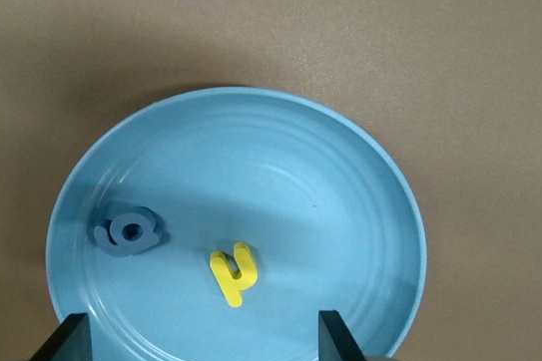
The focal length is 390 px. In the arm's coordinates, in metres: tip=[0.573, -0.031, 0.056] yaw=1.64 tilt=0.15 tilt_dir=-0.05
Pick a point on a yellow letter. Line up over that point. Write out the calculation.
Yellow letter: at (235, 274)
Where the gripper would land: (211, 260)
Offset right in the picture ≈ 0.013 m
Offset up in the picture ≈ -0.011 m
Picture right, in the arm's axes = (cos(yaw), sin(yaw)) = (cos(1.64), sin(1.64)) = (-0.069, 0.998)
Picture up, in the arm's axes = (-sin(yaw), cos(yaw)) = (-0.998, -0.069)
Move = offset right × picture right + offset up × picture up = 0.013 × (-0.069, 0.998) + (-0.011) × (-0.998, -0.069) = (0.010, 0.014) m
New position = tip + move = (0.573, -0.031) + (0.010, 0.014) = (0.583, -0.017) m
Length of the move = √(0.010² + 0.014²) = 0.017 m
Lined up already (within 0.02 m)? 0.017 < 0.02, so yes
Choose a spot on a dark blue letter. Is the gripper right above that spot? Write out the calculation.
Dark blue letter: at (128, 231)
Where the gripper would land: (211, 260)
Offset right in the picture ≈ -0.045 m
Offset up in the picture ≈ 0.016 m
Picture right, in the arm's axes = (cos(yaw), sin(yaw)) = (cos(1.64), sin(1.64)) = (-0.069, 0.998)
Picture up, in the arm's axes = (-sin(yaw), cos(yaw)) = (-0.998, -0.069)
Move = offset right × picture right + offset up × picture up = -0.045 × (-0.069, 0.998) + 0.016 × (-0.998, -0.069) = (-0.013, -0.046) m
New position = tip + move = (0.573, -0.031) + (-0.013, -0.046) = (0.560, -0.077) m
Length of the move = √((-0.013)² + (-0.046)²) = 0.048 m
Lined up (within 0.02 m)? 0.048 ≥ 0.02, so no
